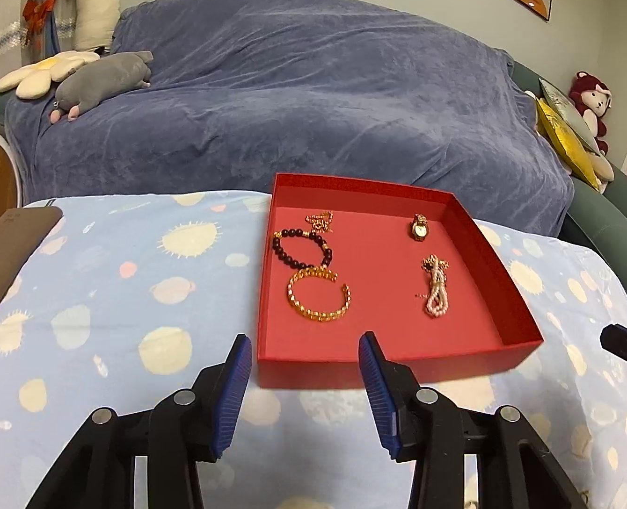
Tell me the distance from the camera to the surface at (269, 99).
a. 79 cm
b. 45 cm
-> a
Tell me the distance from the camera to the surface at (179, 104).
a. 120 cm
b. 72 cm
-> b
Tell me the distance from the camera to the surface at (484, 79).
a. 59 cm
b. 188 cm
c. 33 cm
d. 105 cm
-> d
